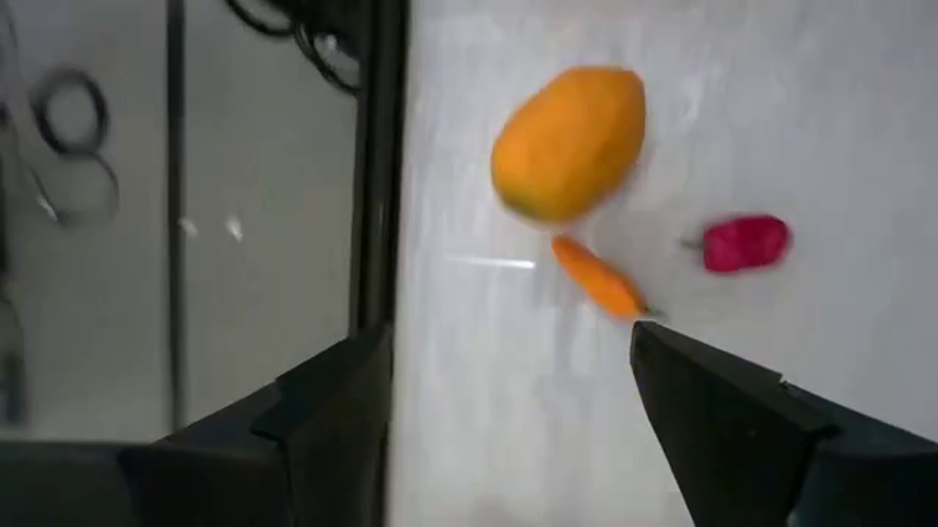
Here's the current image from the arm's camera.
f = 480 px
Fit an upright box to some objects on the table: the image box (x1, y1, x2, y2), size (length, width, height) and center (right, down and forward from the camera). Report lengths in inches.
orange mango: [491, 66, 646, 223]; [2.7, 1.8, 2.1]; [1.8, -1.9, 8.0] in

